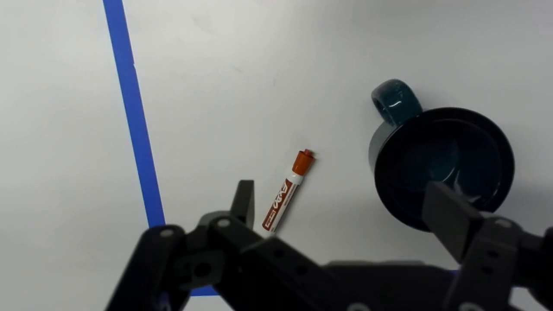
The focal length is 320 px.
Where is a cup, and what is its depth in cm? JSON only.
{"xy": [432, 147], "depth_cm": 31.9}
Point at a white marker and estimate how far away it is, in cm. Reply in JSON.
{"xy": [285, 192], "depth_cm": 35.6}
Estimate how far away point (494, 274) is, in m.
0.08
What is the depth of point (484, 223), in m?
0.12
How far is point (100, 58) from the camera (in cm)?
37.6
